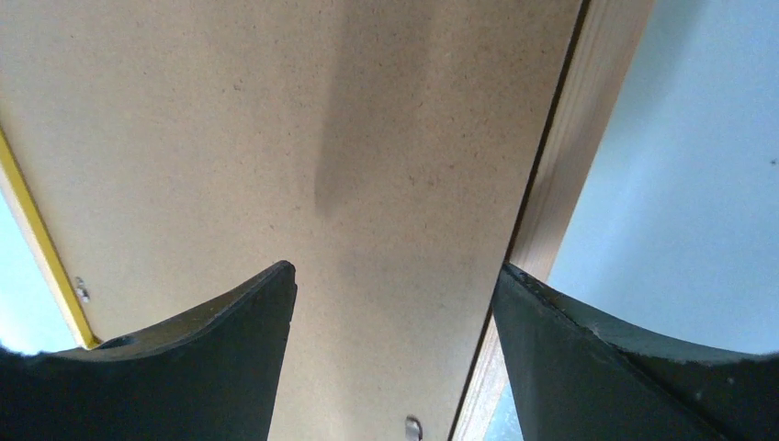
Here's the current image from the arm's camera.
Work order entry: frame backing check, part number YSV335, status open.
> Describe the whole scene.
A flat brown board with a light wooden edge along its right side and a yellow strip at its left fills most of the view, with a pale bluish surface around it. Two dark gripper fingers reach in from the lower left and lower right. There are small metal-looking pieces near the lower part of the board, and a soft shadow falls across it.
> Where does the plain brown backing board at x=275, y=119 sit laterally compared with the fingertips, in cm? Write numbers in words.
Five centimetres to the left
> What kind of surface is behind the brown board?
It looks like a plain, pale blue or white surface.
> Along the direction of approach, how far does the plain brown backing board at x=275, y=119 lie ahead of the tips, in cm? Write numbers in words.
Five centimetres
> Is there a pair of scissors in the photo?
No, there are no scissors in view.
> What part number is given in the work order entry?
The part number is YSV335.
